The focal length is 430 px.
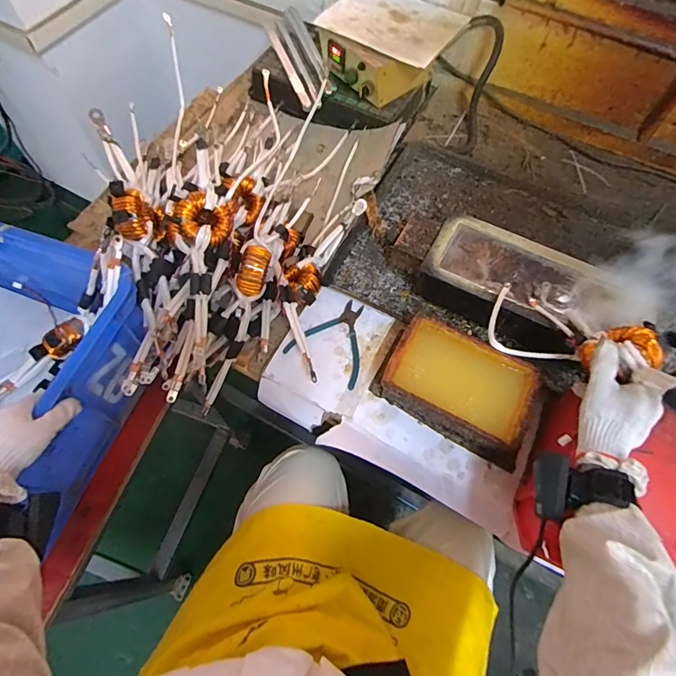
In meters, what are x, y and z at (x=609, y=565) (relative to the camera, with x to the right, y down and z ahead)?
(0.228, 0.191, 0.359)

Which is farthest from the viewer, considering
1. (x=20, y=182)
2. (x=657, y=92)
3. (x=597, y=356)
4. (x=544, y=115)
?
(x=20, y=182)

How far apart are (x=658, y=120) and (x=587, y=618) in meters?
0.940

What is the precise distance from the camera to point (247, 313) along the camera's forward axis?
675mm

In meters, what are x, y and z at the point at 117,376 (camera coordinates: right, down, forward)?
(-0.342, 0.060, 0.663)

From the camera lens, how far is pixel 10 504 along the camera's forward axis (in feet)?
1.427

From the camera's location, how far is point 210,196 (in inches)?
24.08

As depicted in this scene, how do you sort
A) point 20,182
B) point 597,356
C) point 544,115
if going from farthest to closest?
point 20,182, point 544,115, point 597,356

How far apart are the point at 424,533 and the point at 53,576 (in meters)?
0.531

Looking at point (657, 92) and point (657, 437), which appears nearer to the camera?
point (657, 437)

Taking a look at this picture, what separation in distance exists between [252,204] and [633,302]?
23.77 inches

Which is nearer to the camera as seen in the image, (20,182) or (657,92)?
(657,92)

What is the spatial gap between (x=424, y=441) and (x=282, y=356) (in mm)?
254

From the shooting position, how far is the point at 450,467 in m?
0.612

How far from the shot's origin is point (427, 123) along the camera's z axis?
0.944 metres

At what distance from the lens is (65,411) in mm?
519

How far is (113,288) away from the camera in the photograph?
597 mm

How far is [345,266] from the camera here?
0.756 metres

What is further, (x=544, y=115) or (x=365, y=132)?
(x=544, y=115)

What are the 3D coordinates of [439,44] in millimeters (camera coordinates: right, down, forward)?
(195, -566, 824)

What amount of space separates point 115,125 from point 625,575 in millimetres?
1563

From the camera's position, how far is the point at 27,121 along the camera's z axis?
52.61 inches

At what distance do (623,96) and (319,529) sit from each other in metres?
1.004
